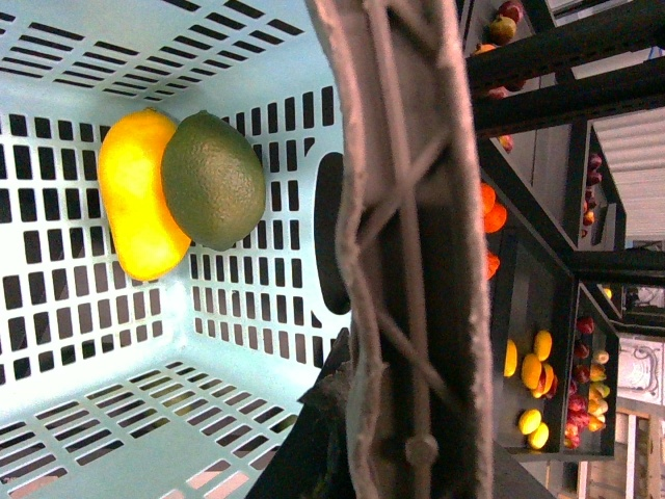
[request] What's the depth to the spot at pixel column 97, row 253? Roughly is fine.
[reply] approximately 29 centimeters
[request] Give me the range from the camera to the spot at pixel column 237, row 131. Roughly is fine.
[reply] approximately 28 centimeters
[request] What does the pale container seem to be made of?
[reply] It seems to be made of plastic.
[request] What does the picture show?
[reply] A wrist or gripper camera looks into a pale slotted basket holding a yellow-orange item and a dark green one, with dark shelves of colorful fruit-like items off to the right.
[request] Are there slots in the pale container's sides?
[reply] Yes, its sides are full of slots.
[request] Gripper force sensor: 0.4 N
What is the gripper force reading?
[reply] The gripper force reading is 0.4 N.
